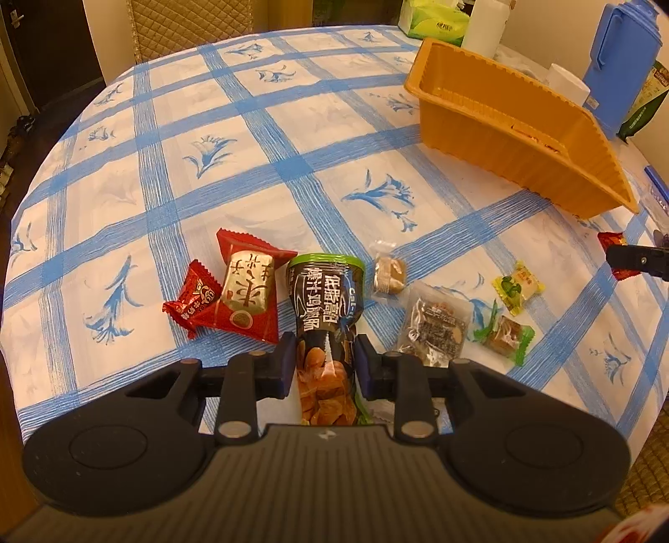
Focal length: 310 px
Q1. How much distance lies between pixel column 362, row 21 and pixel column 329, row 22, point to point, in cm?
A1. 17.7

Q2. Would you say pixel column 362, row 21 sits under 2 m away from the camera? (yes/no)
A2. Yes.

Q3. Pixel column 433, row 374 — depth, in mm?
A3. 91

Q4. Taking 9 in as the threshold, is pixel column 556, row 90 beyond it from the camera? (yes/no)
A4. Yes.

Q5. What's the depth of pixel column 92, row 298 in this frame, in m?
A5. 0.179

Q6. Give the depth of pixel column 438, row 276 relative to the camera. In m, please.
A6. 0.210

